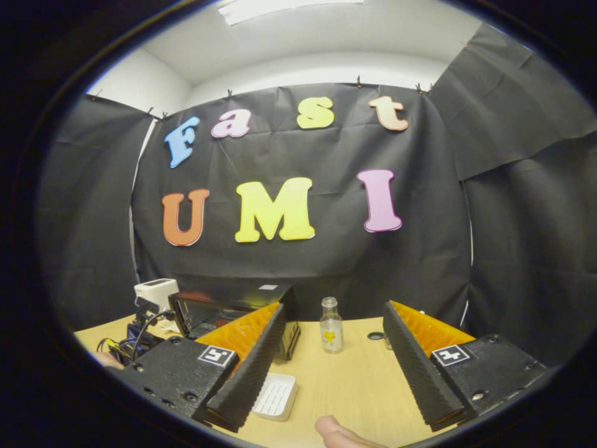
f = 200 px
<question>What's the depth to the spot at pixel <424, 342> (centimeters)? Answer in a sentence.</question>
<answer>It's about 7 cm away.</answer>
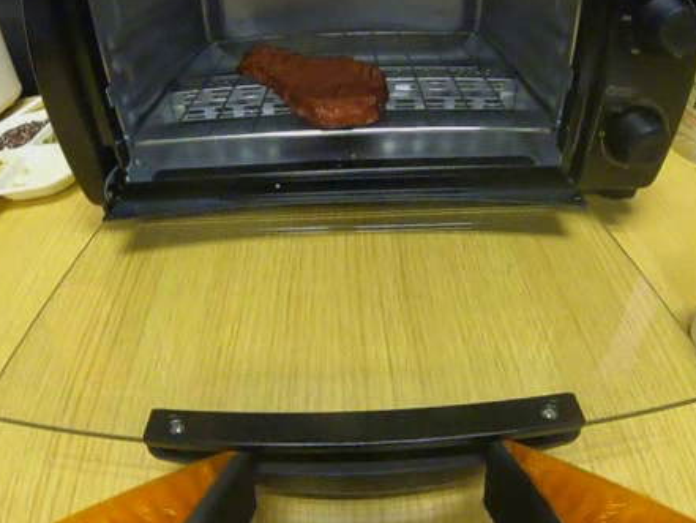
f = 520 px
<question>What's the depth to the black electric oven at pixel <379, 51> (centimeters)? Answer in a sentence.</question>
<answer>It's about 37 cm away.</answer>
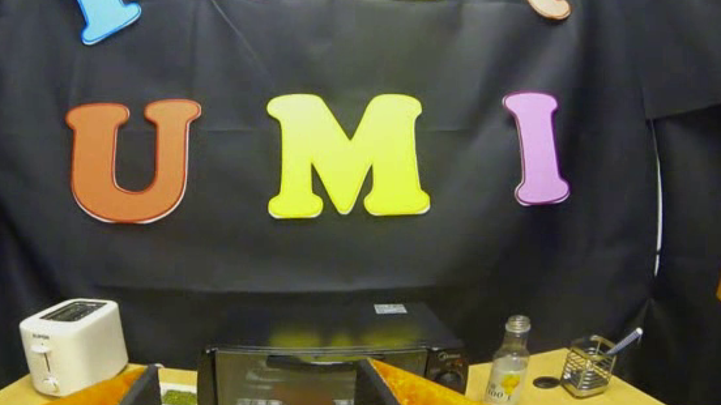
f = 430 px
<question>What's the depth to the spot at pixel <295, 361> (centimeters)? Answer in a sentence.</question>
<answer>It's about 44 cm away.</answer>
